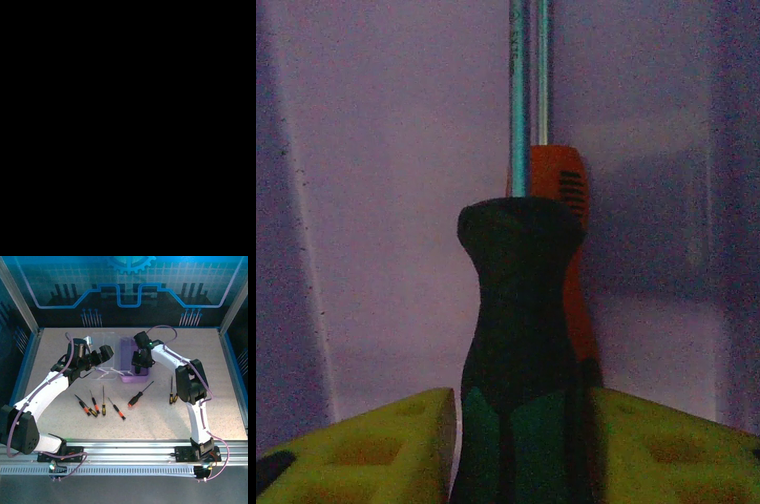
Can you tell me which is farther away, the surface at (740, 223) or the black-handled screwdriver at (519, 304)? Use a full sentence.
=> Between the surface at (740, 223) and the black-handled screwdriver at (519, 304), the one lying at greater depth is the surface at (740, 223).
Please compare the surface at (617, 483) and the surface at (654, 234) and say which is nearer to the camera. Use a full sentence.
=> Between the surface at (617, 483) and the surface at (654, 234), the one that comes first in depth is the surface at (617, 483).
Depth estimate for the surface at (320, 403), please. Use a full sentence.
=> The distance from the camera to the surface at (320, 403) is 0.157 m.
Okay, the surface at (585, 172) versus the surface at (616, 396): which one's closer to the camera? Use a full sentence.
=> Weighing the surface at (585, 172) against the surface at (616, 396) for camera distance, the nearer is the surface at (616, 396).
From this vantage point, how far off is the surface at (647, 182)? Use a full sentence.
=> The photo places the surface at (647, 182) at a depth of 0.115 m.
